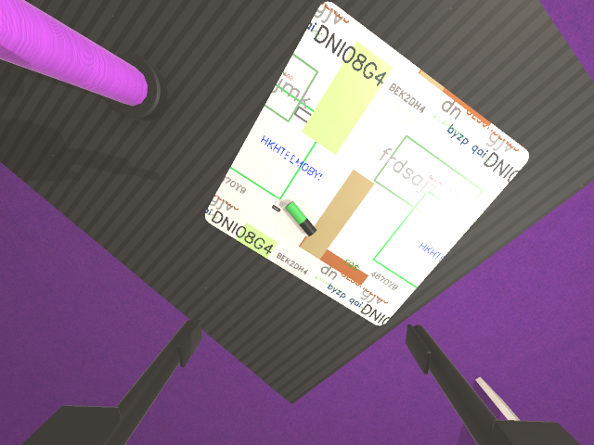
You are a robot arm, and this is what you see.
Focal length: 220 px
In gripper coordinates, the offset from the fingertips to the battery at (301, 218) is 0.00 metres left, 0.01 metres up and 0.27 metres forward.
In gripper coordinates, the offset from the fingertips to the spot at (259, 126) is 0.07 metres left, 0.15 metres up and 0.28 metres forward.
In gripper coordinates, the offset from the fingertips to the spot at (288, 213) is 0.03 metres left, 0.01 metres up and 0.29 metres forward.
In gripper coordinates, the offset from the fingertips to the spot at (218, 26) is 0.13 metres left, 0.29 metres up and 0.28 metres forward.
